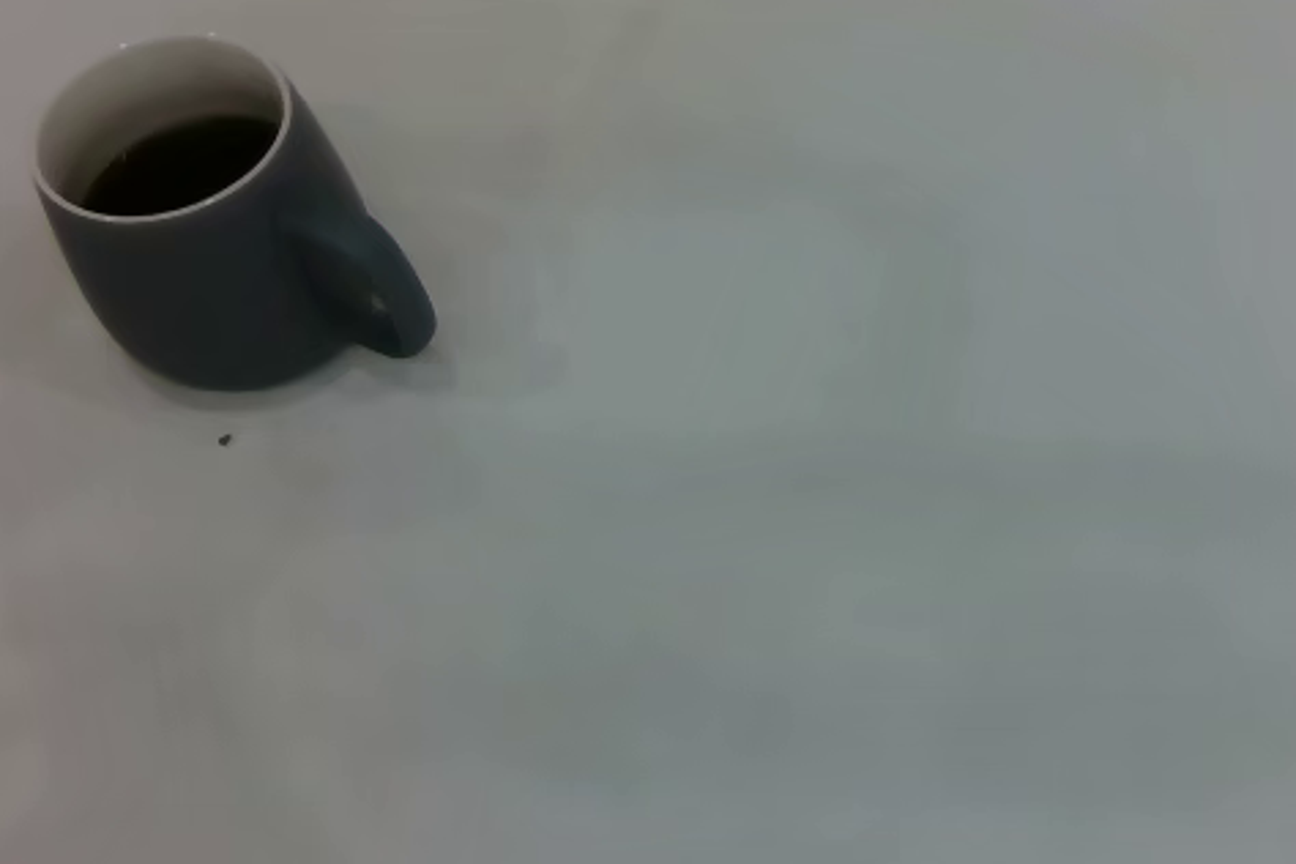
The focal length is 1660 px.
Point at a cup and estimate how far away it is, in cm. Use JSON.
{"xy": [211, 274], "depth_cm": 52.7}
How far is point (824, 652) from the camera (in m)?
0.53
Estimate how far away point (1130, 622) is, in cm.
53.3
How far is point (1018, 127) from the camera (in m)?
0.64
